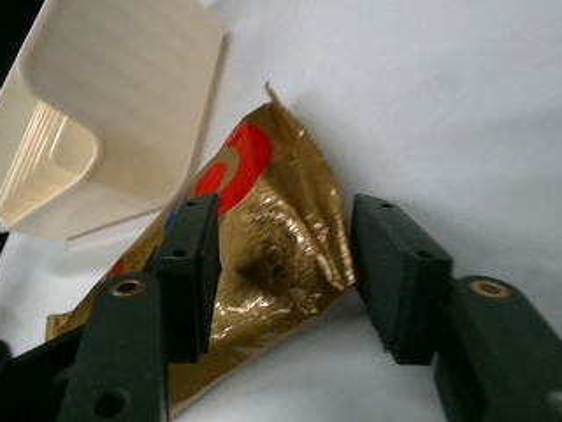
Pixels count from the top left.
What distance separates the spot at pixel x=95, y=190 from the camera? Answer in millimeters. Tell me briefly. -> The spot at pixel x=95, y=190 sits 175 millimeters from the camera.
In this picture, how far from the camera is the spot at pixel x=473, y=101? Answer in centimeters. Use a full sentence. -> In camera coordinates, the spot at pixel x=473, y=101 has a depth of 10.5 centimeters.
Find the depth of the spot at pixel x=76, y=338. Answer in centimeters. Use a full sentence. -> Relative to the camera, the spot at pixel x=76, y=338 sits at a depth of 6.5 centimeters.
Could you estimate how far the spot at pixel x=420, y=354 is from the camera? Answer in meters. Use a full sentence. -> The spot at pixel x=420, y=354 is at a depth of 0.073 meters.
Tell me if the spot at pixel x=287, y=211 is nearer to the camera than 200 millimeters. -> Yes.
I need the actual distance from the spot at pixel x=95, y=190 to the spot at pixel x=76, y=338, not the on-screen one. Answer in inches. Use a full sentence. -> The 3D distance between the spot at pixel x=95, y=190 and the spot at pixel x=76, y=338 comes to 5.0 inches.
